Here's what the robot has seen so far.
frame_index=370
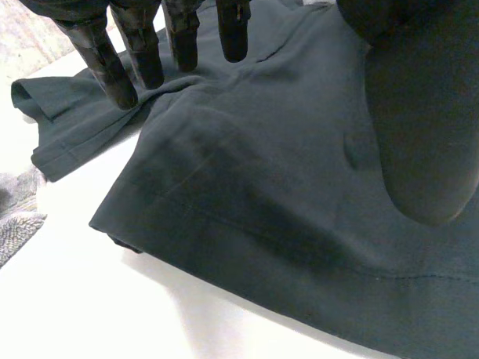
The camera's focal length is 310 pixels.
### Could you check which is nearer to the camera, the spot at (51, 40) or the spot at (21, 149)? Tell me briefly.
Looks like the spot at (21, 149).

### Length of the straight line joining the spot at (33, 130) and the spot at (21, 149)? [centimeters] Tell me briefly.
Somewhere around 4.0 centimeters.

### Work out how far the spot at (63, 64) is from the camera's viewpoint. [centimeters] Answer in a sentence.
I'd estimate 61.7 centimeters.

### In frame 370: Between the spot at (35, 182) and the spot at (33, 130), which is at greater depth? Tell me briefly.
Looks like the spot at (33, 130).

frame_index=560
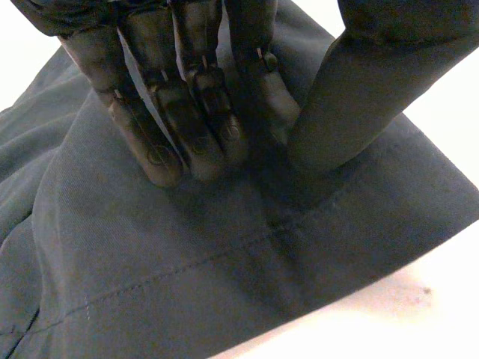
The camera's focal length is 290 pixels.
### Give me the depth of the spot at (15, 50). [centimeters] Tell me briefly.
Close to 61.7 centimeters.

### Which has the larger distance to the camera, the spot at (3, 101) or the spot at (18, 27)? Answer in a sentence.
The spot at (18, 27) is further.

